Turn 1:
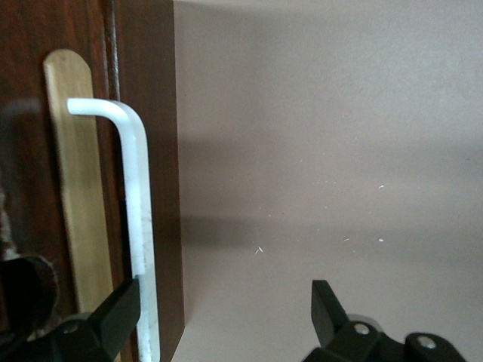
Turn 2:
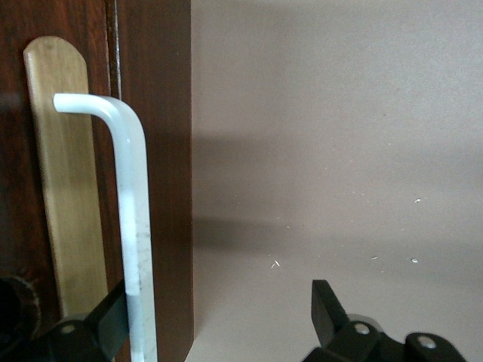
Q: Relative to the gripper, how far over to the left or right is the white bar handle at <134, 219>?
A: 0.034 m to the left.
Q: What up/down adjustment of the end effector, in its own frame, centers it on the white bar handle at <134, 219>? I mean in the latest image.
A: 0.052 m up.
